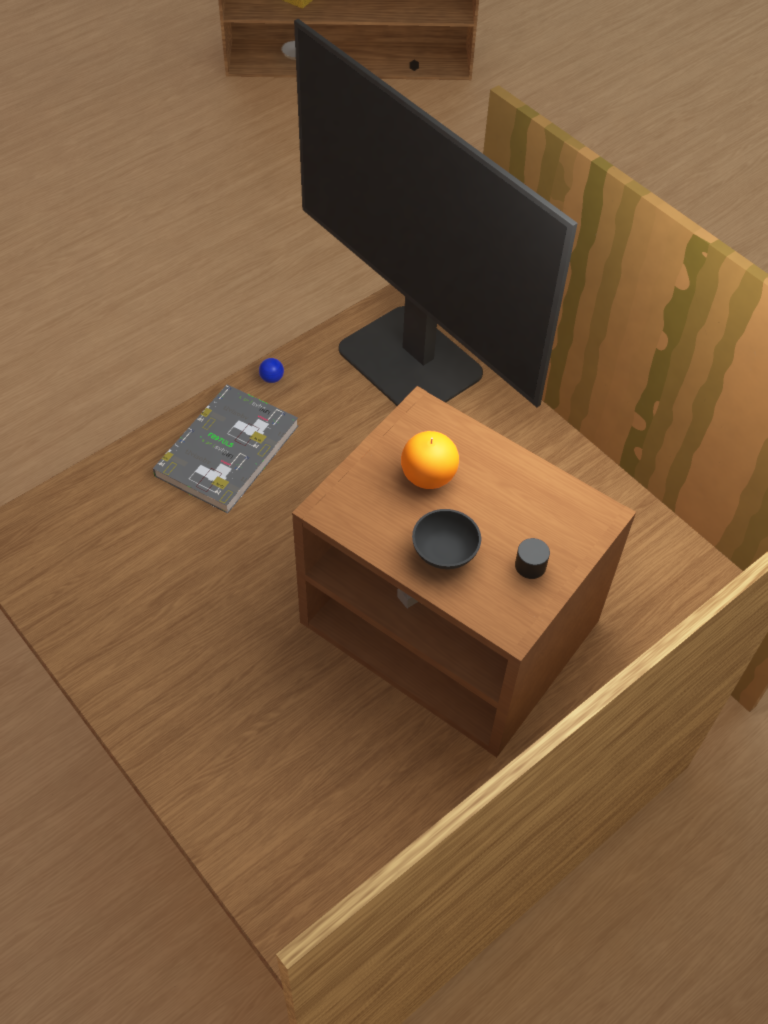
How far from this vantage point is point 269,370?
1969 millimetres

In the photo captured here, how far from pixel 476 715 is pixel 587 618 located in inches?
8.14

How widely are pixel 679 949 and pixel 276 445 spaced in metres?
1.15

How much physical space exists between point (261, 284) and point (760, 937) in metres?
1.93

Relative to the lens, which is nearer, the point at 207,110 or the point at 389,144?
the point at 389,144

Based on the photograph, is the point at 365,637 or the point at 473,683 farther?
the point at 365,637

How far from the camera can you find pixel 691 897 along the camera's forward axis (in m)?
2.15

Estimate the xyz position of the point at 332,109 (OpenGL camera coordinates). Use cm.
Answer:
(-7.9, 61.8, -179.5)

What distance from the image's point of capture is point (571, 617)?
59.99 inches

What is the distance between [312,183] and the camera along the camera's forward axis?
1964mm

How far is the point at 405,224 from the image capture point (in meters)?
1.81

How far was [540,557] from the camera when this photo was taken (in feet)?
4.70

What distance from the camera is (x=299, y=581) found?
163.3 centimetres

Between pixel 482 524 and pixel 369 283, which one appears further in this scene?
pixel 369 283

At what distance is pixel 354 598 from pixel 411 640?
0.327 ft

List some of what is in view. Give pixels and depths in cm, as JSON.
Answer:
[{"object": "ball", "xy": [271, 370], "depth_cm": 196.9}, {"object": "cylinder", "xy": [532, 558], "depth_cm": 143.0}]

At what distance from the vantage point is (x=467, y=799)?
1.34 meters

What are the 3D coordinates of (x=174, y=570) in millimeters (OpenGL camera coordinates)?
(-319, -89, -1780)
